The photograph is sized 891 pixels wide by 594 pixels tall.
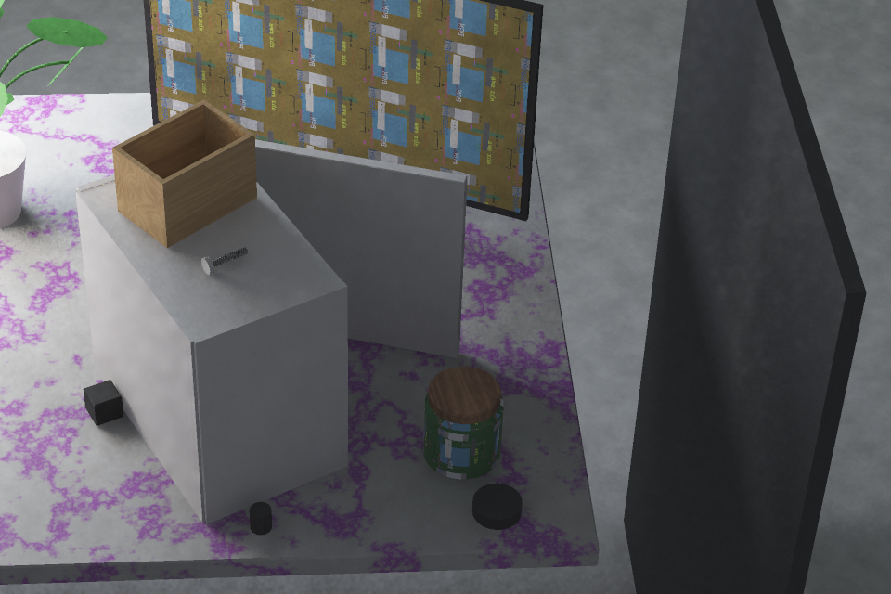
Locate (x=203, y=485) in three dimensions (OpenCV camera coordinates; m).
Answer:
(-0.260, 0.203, 2.331)

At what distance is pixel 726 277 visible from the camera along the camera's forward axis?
8.877 feet

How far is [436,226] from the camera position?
244.8 centimetres

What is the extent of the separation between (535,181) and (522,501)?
58.8 cm

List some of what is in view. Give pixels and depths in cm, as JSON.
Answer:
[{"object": "bin", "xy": [191, 187], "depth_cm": 227.8}, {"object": "jar", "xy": [463, 422], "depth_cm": 236.6}]

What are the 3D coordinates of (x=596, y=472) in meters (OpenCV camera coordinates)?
(0.257, 0.299, 3.693)

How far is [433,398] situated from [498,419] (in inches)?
3.01

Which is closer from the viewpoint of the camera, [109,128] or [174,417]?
[174,417]

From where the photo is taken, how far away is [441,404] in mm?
2372

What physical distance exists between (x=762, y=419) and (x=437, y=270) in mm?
414

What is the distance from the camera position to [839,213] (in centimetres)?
220.9

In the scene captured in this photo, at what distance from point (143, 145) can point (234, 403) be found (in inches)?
11.54

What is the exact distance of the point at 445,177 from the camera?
2403 millimetres

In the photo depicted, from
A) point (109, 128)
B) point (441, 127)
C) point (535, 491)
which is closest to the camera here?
point (535, 491)

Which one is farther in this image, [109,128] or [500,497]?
[109,128]

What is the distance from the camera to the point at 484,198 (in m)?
2.65

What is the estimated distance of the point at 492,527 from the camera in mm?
2371

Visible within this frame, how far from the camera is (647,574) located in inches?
132.96
